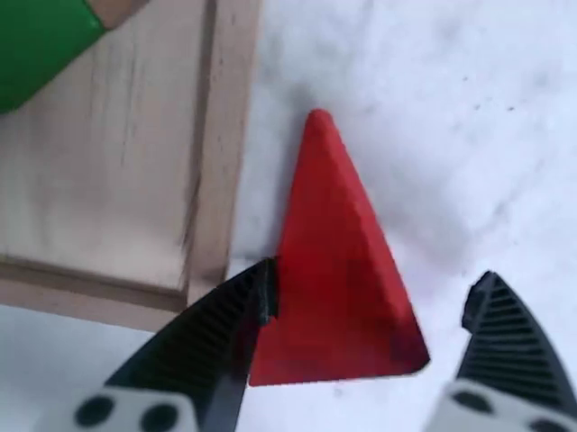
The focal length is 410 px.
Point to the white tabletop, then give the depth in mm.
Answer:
(451,108), 107 mm

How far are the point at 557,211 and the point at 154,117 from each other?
0.116m

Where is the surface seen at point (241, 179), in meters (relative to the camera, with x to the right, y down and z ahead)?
(-0.016, -0.011, 0.116)

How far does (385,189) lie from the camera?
11.6cm

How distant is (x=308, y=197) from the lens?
10.7cm

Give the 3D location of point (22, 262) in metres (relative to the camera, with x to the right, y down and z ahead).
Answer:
(-0.087, 0.015, 0.129)

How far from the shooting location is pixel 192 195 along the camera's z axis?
0.116 m

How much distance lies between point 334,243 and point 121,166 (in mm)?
63

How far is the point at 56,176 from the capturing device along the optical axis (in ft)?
0.382

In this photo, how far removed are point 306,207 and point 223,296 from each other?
3.2 cm

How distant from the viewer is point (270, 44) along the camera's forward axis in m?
0.102

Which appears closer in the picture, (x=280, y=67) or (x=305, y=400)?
(x=280, y=67)

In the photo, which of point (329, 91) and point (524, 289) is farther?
point (524, 289)

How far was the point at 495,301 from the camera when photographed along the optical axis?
0.326 ft

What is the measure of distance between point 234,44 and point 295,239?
5.2cm

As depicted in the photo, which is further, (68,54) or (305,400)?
(305,400)

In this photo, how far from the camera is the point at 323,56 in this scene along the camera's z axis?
0.103 m

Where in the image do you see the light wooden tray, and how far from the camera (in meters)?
(226, 135), 0.103 meters

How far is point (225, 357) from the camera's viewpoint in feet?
0.292
